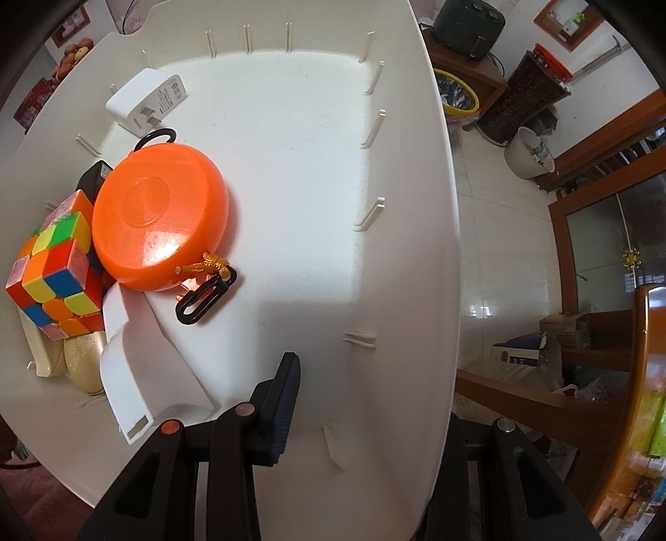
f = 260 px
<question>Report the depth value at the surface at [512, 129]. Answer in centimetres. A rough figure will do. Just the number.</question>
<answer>84</answer>
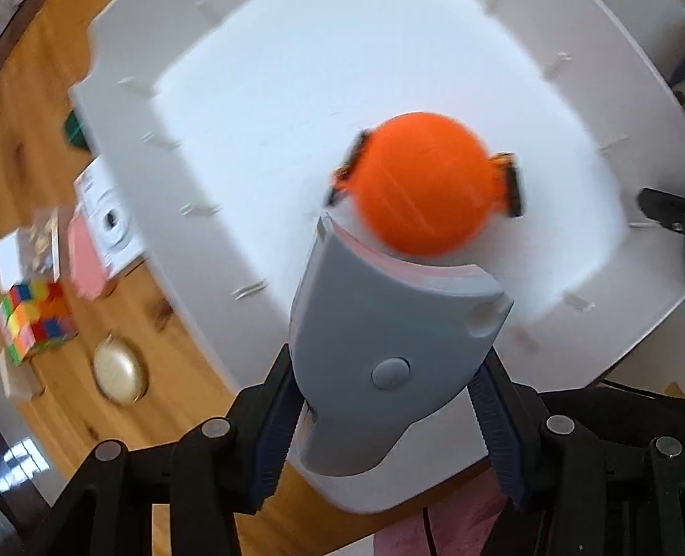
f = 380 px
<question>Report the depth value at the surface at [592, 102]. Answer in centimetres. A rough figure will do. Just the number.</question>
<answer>17</answer>
